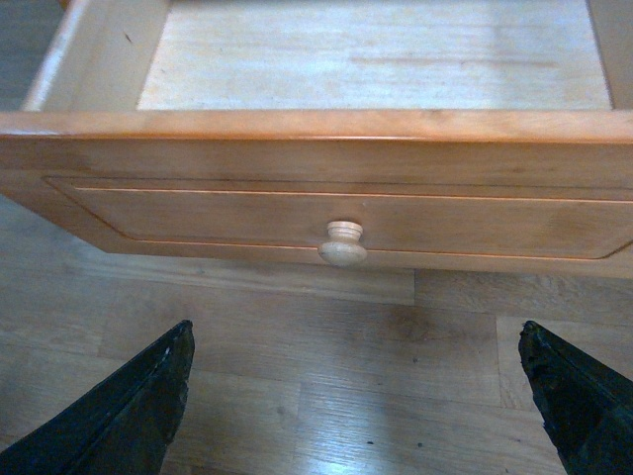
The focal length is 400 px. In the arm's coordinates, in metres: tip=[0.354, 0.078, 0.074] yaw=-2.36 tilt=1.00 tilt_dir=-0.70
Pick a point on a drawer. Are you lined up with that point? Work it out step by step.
Drawer: pixel (326, 159)
Going straight down, the gripper lands at: (368, 416)
Error right in the image ≈ -0.008 m
Error up in the image ≈ 0.070 m
Image right, in the arm's axes = (cos(yaw), sin(yaw)) = (cos(-2.36), sin(-2.36)) = (-0.710, -0.704)
Image up, in the arm's axes = (-sin(yaw), cos(yaw)) = (0.704, -0.710)
Move = error right * image right + error up * image up = -0.008 * (-0.710, -0.704) + 0.070 * (0.704, -0.710) = (0.055, -0.044) m
Goal = tip + move = (0.354, 0.078) + (0.055, -0.044) = (0.409, 0.034) m
Distance to move = sqrt(0.055^2 + (-0.044)^2) = 0.070 m
Lined up (within 0.02 m)? 0.070 >= 0.02, so no
